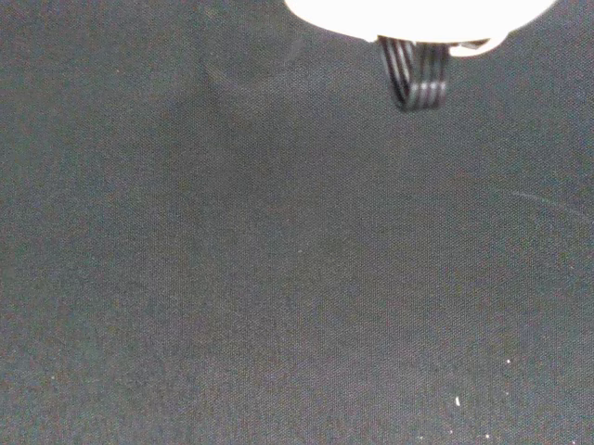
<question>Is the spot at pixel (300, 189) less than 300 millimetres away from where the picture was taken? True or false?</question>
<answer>True.</answer>
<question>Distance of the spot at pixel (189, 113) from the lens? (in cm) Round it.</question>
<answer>22</answer>
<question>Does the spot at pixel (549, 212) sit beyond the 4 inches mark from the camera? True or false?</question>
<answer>True.</answer>
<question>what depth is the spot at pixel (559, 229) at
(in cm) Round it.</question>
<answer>21</answer>
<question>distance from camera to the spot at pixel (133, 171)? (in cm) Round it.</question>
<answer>22</answer>
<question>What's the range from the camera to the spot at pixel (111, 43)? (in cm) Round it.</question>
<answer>23</answer>
